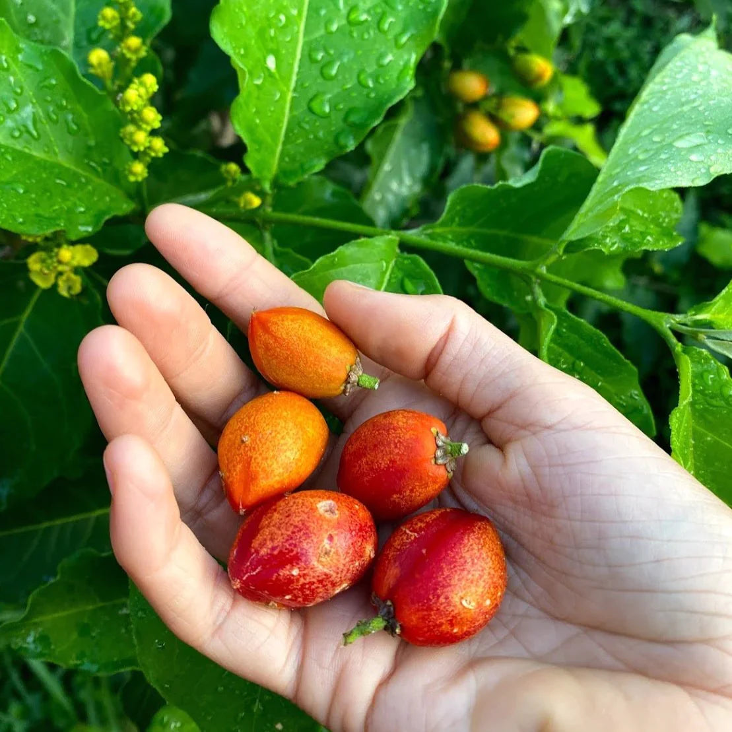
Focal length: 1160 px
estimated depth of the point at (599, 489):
25 cm
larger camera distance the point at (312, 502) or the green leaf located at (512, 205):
The green leaf located at (512, 205)
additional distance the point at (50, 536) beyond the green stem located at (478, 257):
5 cm
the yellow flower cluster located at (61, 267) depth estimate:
28 cm
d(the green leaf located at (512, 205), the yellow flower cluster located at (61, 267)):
11 cm
